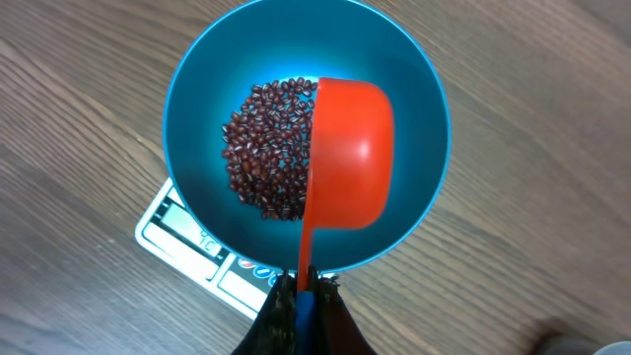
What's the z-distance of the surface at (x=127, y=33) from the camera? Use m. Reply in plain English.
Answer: The distance from the camera to the surface at (x=127, y=33) is 0.282 meters.
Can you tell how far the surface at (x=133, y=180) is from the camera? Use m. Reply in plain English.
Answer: The depth of the surface at (x=133, y=180) is 0.270 meters.
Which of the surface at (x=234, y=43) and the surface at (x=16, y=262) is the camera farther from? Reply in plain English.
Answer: Looking at the surface at (x=234, y=43) and the surface at (x=16, y=262), the one further back is the surface at (x=16, y=262).
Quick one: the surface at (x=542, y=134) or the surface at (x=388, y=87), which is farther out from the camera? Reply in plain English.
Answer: Of the surface at (x=388, y=87) and the surface at (x=542, y=134), the camera is farther from the surface at (x=542, y=134).
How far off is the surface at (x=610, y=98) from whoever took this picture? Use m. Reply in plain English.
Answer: In camera coordinates, the surface at (x=610, y=98) has a depth of 0.321 meters.
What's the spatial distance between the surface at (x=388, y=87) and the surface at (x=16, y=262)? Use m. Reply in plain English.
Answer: The distance of the surface at (x=388, y=87) from the surface at (x=16, y=262) is about 0.324 meters.
